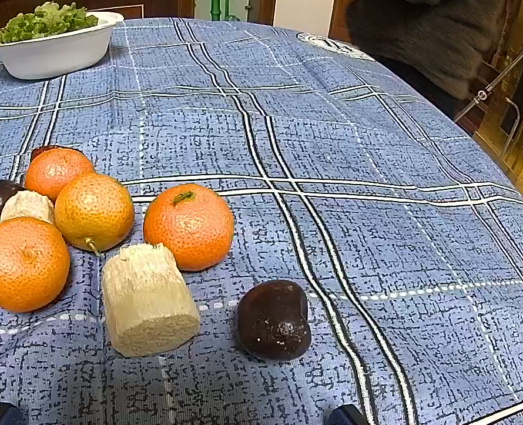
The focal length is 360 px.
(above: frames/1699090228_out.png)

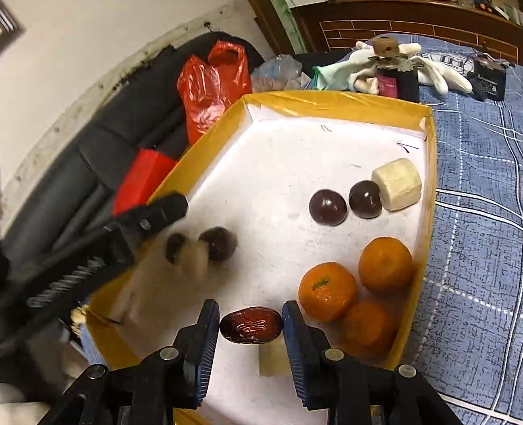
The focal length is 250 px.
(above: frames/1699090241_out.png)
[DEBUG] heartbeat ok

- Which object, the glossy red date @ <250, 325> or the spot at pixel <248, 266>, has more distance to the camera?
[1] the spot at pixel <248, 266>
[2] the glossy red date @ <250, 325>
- 1
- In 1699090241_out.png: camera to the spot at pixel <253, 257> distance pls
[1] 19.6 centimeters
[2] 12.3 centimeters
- 1
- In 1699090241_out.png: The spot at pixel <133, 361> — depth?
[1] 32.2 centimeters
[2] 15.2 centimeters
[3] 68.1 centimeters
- 2
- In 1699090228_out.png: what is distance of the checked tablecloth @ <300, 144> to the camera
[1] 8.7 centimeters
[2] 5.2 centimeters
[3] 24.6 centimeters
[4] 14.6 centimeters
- 3
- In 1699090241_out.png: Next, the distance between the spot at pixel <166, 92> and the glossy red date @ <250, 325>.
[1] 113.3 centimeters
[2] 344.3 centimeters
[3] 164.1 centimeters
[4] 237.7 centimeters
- 1
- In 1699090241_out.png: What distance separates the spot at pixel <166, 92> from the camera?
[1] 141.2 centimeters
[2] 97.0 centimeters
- 2
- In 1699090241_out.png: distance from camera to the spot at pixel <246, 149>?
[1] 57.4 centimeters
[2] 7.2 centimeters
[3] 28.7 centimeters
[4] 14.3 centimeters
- 3
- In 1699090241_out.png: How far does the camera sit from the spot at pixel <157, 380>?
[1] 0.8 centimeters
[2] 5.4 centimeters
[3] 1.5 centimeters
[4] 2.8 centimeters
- 2
